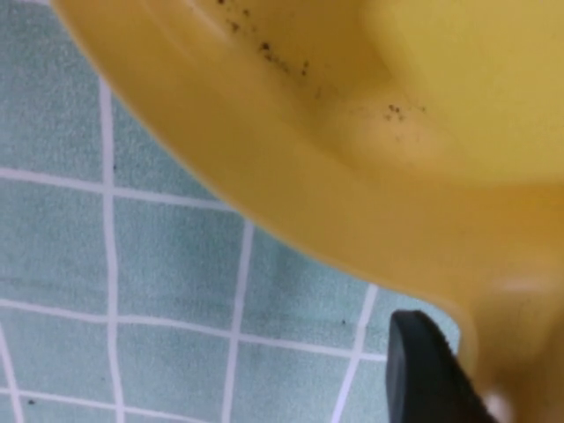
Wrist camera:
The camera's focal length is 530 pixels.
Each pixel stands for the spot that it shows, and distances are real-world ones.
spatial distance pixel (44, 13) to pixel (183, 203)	6.7 cm.
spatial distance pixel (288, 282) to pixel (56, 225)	8.4 cm.
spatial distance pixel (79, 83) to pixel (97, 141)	1.9 cm.
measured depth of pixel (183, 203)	17.6 cm.
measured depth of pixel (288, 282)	18.9 cm.
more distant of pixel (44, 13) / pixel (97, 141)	Pixel (97, 141).
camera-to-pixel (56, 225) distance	18.8 cm.
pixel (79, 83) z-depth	15.6 cm.
